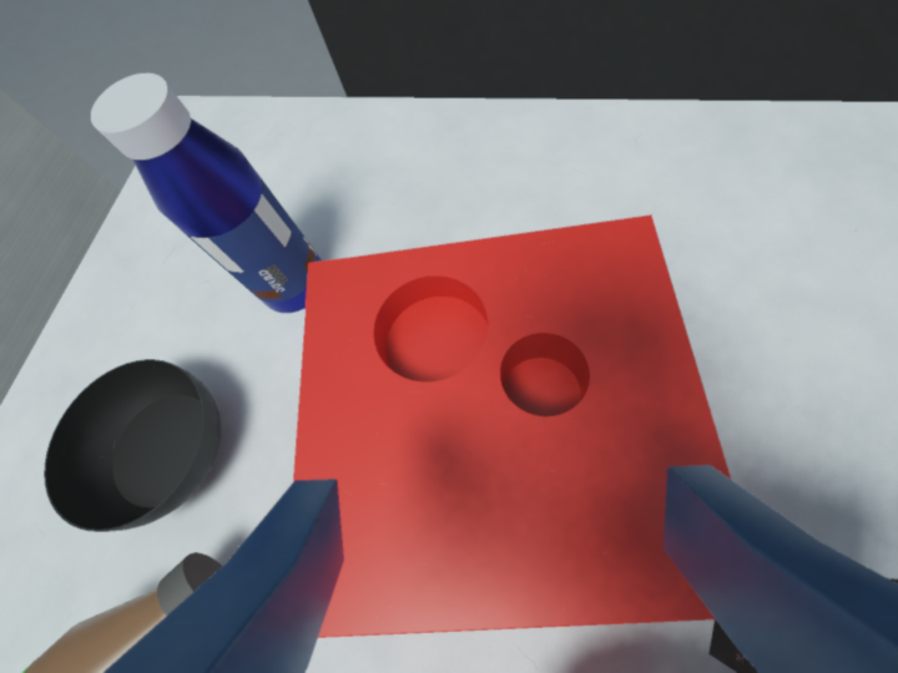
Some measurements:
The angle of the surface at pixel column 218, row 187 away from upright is 20°.
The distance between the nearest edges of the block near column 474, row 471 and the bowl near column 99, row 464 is 0.064 m.
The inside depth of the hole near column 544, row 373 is 0.028 m.
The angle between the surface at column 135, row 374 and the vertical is 9°.
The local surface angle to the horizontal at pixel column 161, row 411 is 0°.
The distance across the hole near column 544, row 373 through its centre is 0.033 m.
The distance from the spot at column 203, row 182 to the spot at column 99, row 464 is 0.171 m.
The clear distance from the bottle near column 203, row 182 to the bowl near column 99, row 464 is 0.054 m.
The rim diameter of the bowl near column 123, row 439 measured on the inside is 0.082 m.
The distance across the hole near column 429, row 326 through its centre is 0.047 m.
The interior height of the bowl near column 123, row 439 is 0.028 m.
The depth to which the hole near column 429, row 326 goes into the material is 0.019 m.
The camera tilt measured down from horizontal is 65°.
